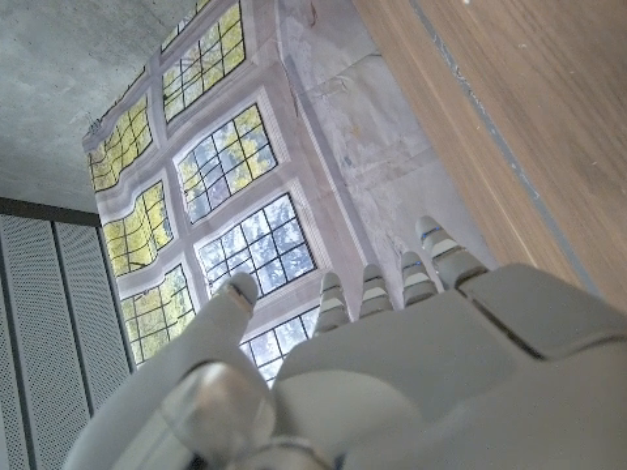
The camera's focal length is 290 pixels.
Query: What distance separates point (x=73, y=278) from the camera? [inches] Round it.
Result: 53 in
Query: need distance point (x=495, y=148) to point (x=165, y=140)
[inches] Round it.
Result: 32 in
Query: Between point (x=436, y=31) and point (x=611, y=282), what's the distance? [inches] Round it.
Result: 11 in
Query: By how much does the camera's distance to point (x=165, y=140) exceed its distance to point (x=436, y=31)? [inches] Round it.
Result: 21 in
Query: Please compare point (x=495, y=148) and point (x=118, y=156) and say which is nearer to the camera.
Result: Point (x=495, y=148)
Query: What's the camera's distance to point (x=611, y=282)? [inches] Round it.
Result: 8 in
